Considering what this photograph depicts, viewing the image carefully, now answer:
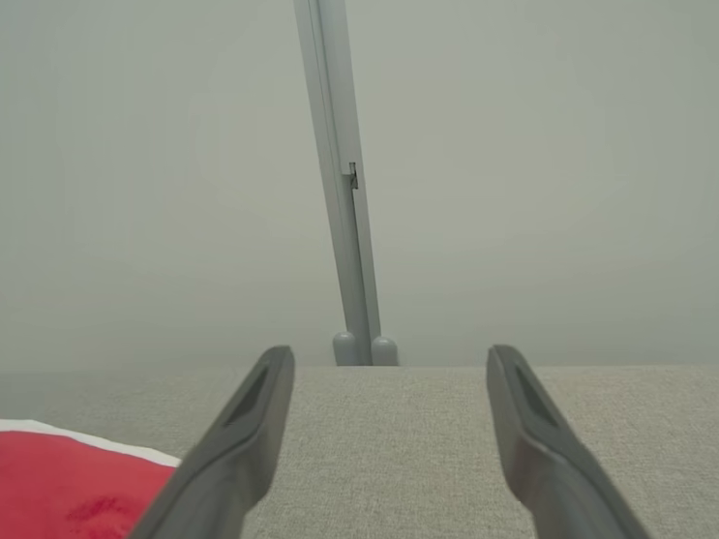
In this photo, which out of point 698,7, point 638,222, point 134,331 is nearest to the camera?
point 698,7

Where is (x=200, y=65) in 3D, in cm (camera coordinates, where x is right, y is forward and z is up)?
(-20.8, 66.0, 26.7)

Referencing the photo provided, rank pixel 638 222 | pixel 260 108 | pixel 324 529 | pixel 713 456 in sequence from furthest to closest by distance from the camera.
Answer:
pixel 260 108
pixel 638 222
pixel 713 456
pixel 324 529

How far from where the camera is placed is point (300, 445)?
1.070ft

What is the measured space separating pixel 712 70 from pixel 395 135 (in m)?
0.364

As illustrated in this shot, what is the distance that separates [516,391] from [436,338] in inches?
24.98

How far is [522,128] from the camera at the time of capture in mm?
590

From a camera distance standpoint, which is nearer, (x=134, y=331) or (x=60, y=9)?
(x=60, y=9)

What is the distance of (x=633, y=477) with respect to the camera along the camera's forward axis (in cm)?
26.5

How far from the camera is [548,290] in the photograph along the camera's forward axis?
2.130 ft

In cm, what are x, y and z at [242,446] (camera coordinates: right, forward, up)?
(-1.9, 7.7, -2.9)

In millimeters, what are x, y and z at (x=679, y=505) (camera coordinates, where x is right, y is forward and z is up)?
(177, 242, -130)

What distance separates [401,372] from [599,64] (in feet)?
1.381

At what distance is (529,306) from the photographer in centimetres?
66.3

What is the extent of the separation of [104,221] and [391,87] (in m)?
0.489

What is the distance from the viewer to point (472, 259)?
659 mm

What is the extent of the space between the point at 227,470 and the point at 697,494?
29.2cm

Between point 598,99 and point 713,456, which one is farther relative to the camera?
point 598,99

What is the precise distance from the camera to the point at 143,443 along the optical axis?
345mm

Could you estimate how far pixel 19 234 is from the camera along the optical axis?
811 mm

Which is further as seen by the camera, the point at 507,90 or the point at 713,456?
the point at 507,90

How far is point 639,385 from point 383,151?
0.415 m

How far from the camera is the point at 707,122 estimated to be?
1.771ft
